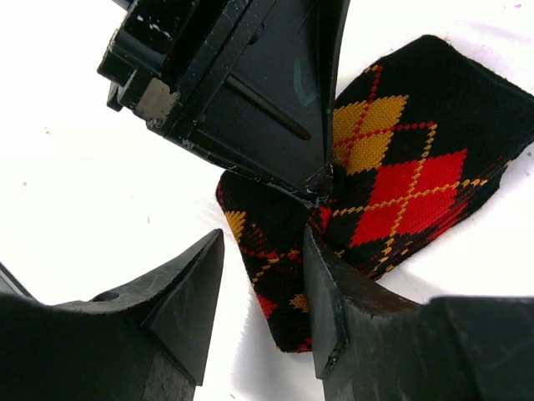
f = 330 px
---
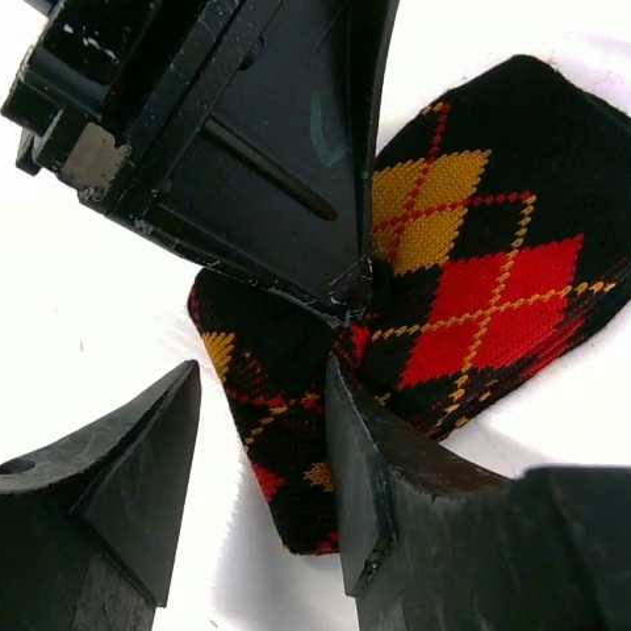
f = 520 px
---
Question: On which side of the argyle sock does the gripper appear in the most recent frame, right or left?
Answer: left

